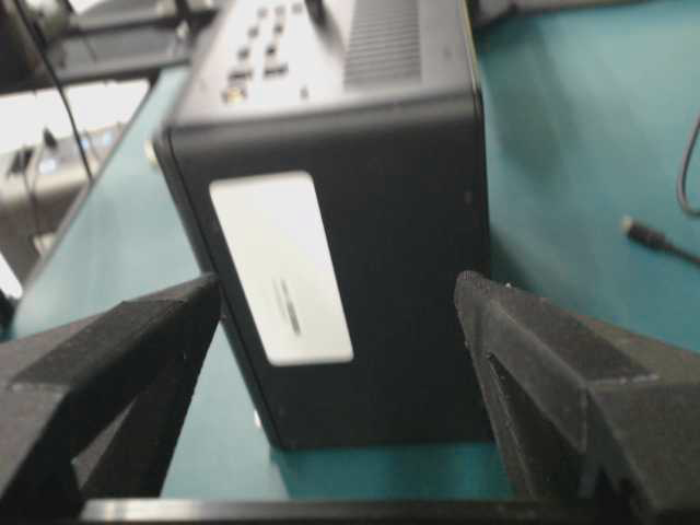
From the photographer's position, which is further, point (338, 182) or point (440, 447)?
point (440, 447)

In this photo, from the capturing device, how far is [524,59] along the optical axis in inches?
26.62

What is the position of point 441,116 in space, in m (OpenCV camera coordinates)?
(0.033, -0.054, 0.247)

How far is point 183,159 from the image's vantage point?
26.3 cm

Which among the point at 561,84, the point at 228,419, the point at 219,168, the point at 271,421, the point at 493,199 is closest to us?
the point at 219,168

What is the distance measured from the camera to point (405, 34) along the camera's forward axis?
29.4 centimetres

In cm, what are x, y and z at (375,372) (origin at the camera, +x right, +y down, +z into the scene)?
(1.4, 4.7, 33.3)

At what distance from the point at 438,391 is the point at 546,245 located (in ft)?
0.575

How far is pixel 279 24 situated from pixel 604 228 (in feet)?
0.861

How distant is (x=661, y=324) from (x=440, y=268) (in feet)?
0.598

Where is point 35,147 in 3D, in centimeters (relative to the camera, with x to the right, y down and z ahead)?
(-55.9, -22.6, 127.8)

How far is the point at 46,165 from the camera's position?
121.5cm

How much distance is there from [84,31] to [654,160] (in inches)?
30.78

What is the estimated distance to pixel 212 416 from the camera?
1.354 feet

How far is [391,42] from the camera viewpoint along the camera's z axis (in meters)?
0.290

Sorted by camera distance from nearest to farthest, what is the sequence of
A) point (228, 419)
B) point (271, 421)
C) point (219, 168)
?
point (219, 168) → point (271, 421) → point (228, 419)

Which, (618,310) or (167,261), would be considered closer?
(618,310)

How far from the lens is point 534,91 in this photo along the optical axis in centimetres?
62.7

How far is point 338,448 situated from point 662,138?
0.350 meters

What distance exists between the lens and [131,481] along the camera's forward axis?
117 millimetres

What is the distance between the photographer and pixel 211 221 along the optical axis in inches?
11.07

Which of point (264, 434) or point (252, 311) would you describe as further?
point (264, 434)

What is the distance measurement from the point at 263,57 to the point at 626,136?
13.91 inches
